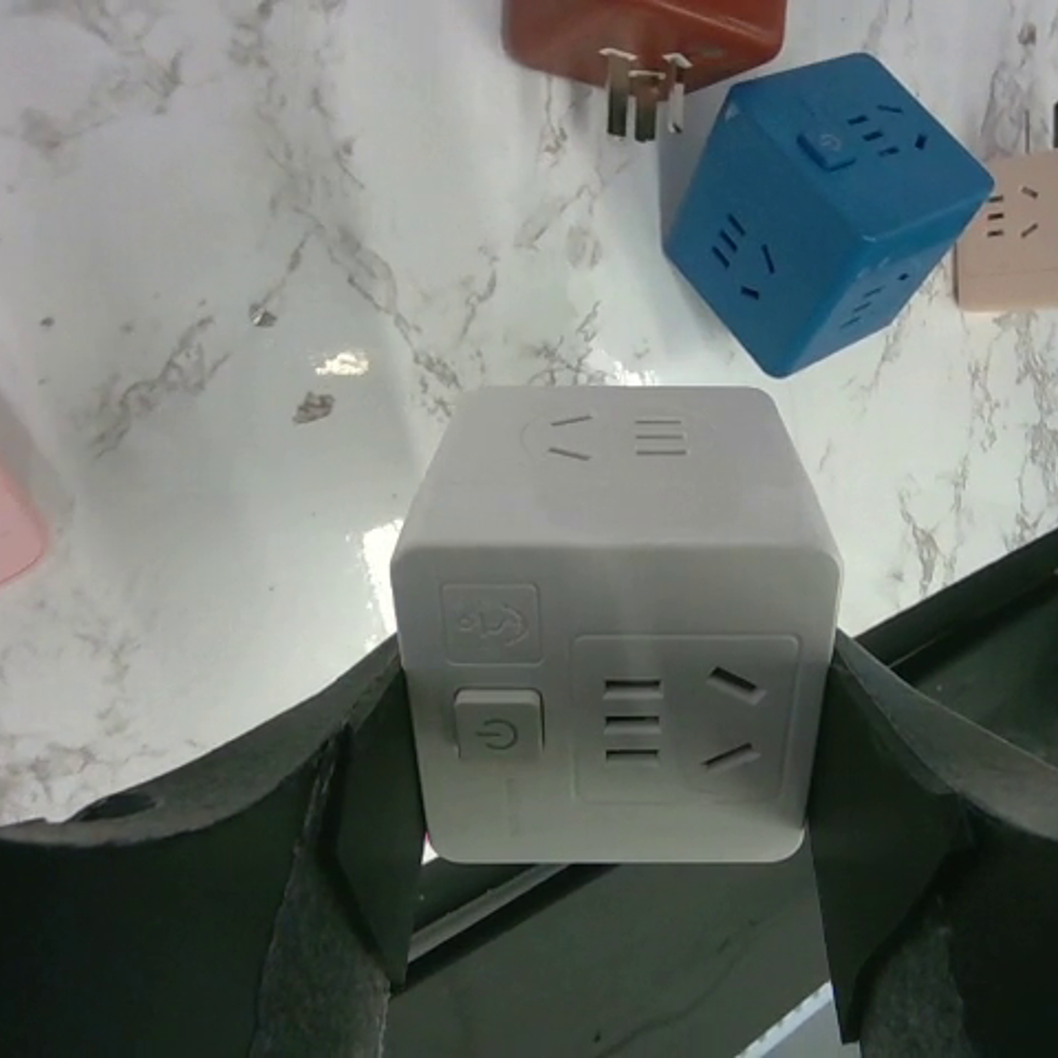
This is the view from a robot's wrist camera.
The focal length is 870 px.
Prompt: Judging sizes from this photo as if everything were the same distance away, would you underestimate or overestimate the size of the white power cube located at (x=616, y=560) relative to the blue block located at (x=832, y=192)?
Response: overestimate

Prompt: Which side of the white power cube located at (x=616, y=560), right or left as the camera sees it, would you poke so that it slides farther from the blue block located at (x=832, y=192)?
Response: right

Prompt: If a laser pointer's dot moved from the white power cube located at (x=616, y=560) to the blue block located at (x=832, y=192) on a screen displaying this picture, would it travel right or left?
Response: right

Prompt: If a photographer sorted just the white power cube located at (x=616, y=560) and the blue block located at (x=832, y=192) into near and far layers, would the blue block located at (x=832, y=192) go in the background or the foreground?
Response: the background

